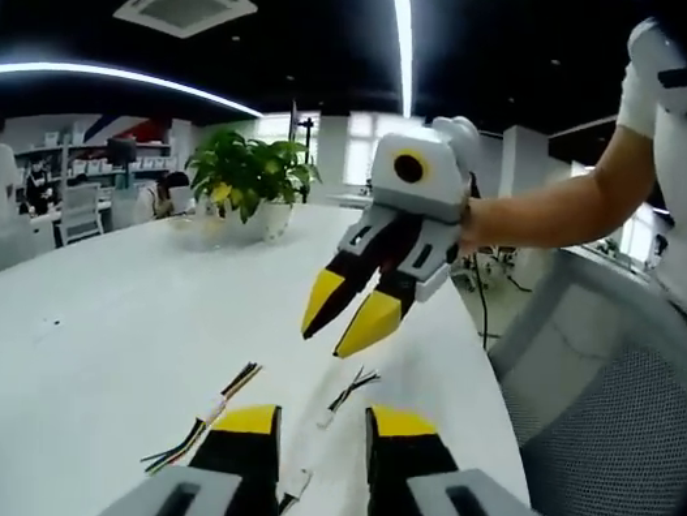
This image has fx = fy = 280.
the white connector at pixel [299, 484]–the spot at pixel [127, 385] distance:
7.5 in
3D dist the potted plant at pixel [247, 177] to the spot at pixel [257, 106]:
205.0 in
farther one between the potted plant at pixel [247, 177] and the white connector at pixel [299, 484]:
The potted plant
